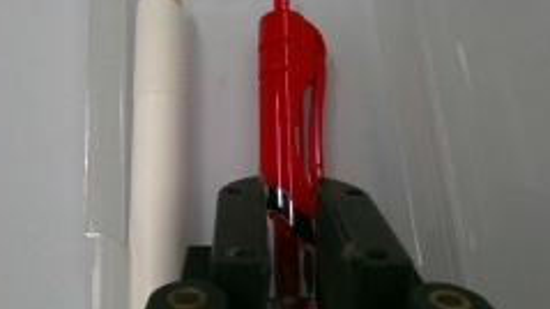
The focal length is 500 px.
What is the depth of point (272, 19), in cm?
10.0
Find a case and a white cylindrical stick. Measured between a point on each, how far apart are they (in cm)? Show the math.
Case: at (217, 121), depth ~ 12.4 cm
White cylindrical stick: at (157, 137), depth ~ 11.0 cm
Gap across the image ~ 1.4 cm
Depth gap = 12.4 - 11.0 = 1.4 cm
Distance = sqrt(gap across the image**2 + depth gap**2) = sqrt(1.4**2 + 1.4**2) = 2.0 cm
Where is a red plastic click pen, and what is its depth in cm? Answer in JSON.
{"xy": [293, 91], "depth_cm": 9.6}
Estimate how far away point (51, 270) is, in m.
0.118
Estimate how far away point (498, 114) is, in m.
0.118
